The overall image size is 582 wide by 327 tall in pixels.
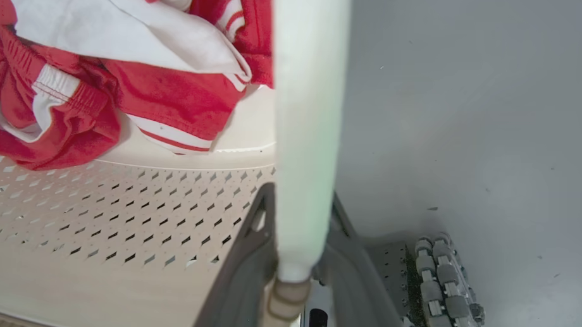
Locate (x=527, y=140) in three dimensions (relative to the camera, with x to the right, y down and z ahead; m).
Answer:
(0.317, -0.031, 0.415)

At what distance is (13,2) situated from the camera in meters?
0.179

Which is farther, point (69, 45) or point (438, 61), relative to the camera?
point (438, 61)

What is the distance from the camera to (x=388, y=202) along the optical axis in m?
0.507

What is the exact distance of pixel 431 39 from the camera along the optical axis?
1.277 ft

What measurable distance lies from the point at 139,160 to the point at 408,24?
1.125 ft

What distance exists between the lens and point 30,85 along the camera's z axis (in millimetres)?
199

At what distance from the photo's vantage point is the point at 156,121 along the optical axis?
0.220 meters

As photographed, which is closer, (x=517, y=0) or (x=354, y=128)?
(x=517, y=0)

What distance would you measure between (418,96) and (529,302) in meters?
0.425

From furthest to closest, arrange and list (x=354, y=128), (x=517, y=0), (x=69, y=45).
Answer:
1. (x=354, y=128)
2. (x=517, y=0)
3. (x=69, y=45)

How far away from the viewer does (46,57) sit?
19.6cm

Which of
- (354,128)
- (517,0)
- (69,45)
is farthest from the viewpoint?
(354,128)

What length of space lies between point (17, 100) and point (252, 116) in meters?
0.162

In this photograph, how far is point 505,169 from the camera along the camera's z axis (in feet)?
1.448

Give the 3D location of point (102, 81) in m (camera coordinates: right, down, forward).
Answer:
(-0.129, -0.056, 0.213)

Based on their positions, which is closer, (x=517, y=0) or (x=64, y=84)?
(x=64, y=84)

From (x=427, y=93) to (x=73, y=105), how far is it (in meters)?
0.394

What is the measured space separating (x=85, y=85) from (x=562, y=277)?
2.255ft

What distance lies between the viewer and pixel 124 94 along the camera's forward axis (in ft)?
0.700

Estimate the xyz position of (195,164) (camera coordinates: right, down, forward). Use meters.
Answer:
(-0.075, 0.000, 0.244)

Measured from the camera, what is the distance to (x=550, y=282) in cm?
49.9

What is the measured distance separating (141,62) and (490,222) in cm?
51.9
